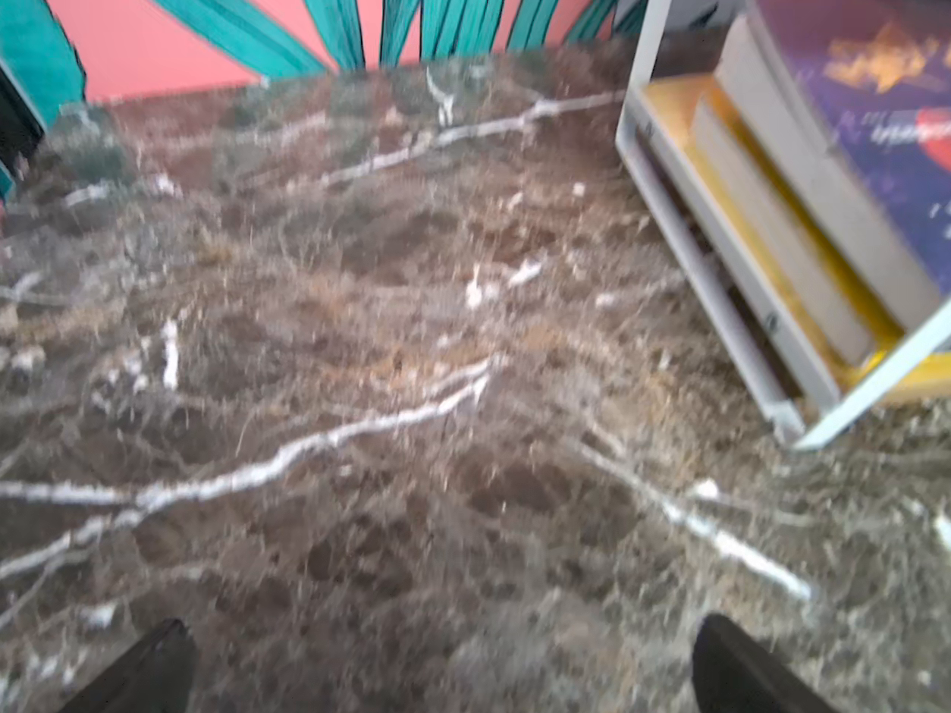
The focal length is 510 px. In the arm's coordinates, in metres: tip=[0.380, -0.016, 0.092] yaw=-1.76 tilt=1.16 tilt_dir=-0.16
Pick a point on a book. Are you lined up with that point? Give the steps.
Book: pixel (926, 109)
Spot straight below the gripper: (458, 705)
Error right in the picture ≈ 0.176 m
Error up in the picture ≈ 0.160 m
Picture right, in the arm's axes = (cos(yaw), sin(yaw)) = (cos(-1.76), sin(-1.76)) = (-0.188, -0.982)
Picture up, in the arm's axes = (-sin(yaw), cos(yaw)) = (0.982, -0.188)
Move = error right · picture right + error up · picture up = 0.176 · (-0.188, -0.982) + 0.160 · (0.982, -0.188) = (0.124, -0.203) m
Target = tip + move = (0.380, -0.016) + (0.124, -0.203) = (0.504, -0.219) m
Distance to move = √(0.124² + (-0.203)²) = 0.238 m
Lined up (within 0.02 m)? 0.238 ≥ 0.02, so no
